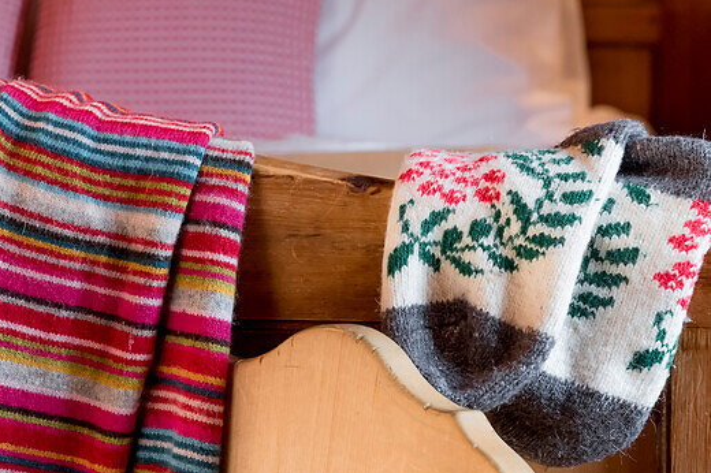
Which is nearer to the camera, would you say: the pink pillow seen at column 188, row 17 or the floral patterned sock seen at column 492, row 259? Tell me briefly.
Answer:
The floral patterned sock.
Could you work out the distance between the pink pillow seen at column 188, row 17 and the floral patterned sock seen at column 492, row 259? Tell me briefly.
Answer:
Just about 3.2 ft.
